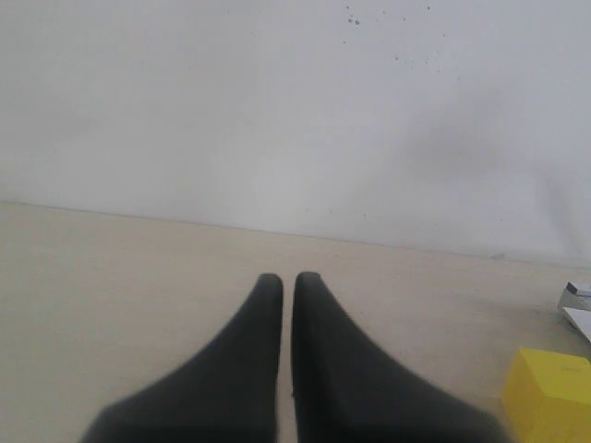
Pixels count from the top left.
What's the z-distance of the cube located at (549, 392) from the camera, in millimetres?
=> 360 millimetres
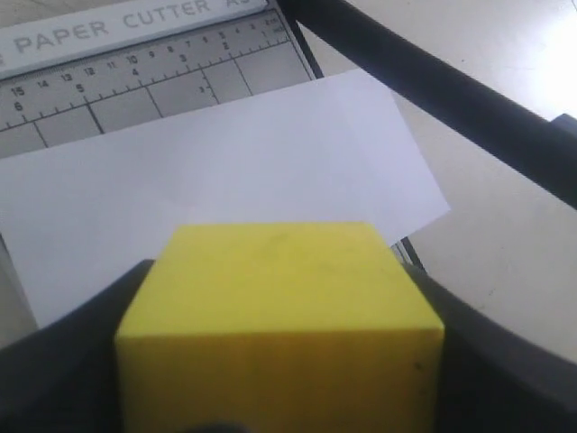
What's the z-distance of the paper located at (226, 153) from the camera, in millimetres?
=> 219 millimetres
